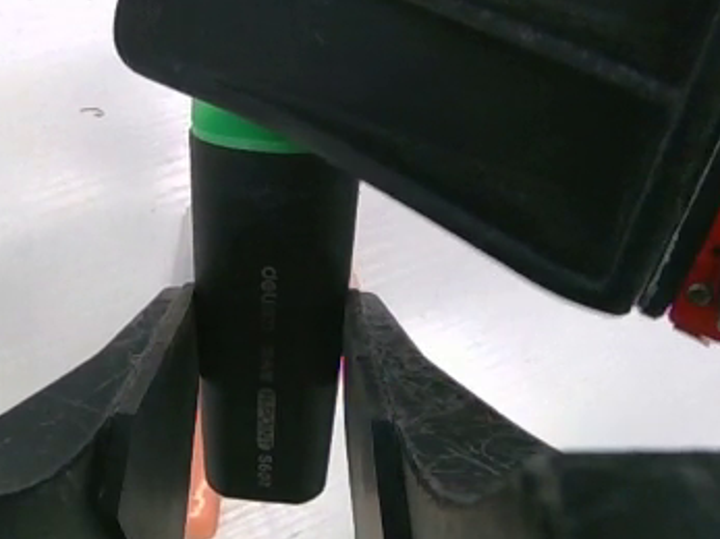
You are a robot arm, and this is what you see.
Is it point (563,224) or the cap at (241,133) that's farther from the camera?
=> The cap at (241,133) is farther.
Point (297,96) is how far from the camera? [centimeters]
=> About 10.6 centimeters.
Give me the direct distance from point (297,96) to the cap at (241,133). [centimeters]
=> I'd say 1.6 centimeters.
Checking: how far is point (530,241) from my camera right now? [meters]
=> Point (530,241) sits about 0.092 meters away.
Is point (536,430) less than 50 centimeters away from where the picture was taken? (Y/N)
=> Y.
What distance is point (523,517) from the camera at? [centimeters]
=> Maybe 4.0 centimeters.
